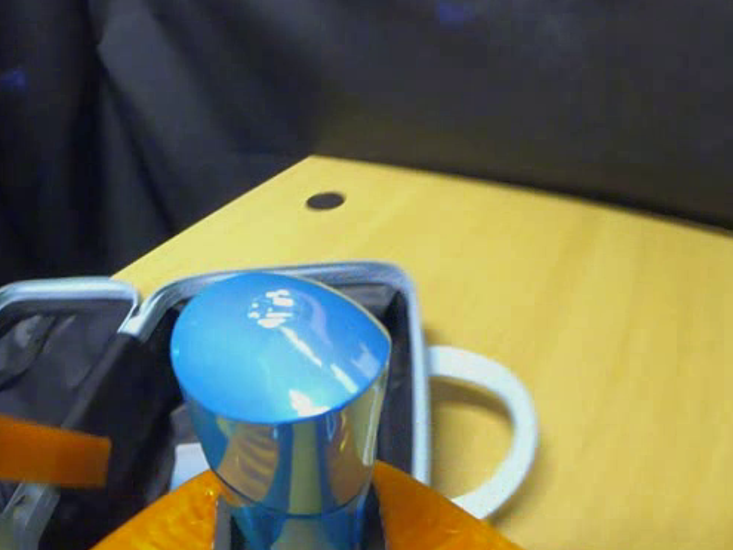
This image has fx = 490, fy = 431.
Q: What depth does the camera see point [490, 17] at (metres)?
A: roughly 0.466 metres
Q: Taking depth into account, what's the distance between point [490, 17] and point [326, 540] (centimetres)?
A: roughly 57.4 centimetres
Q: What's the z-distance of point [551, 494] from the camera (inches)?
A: roughly 10.6 inches
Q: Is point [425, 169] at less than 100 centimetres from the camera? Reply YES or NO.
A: YES
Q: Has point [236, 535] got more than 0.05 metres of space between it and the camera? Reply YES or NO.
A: YES
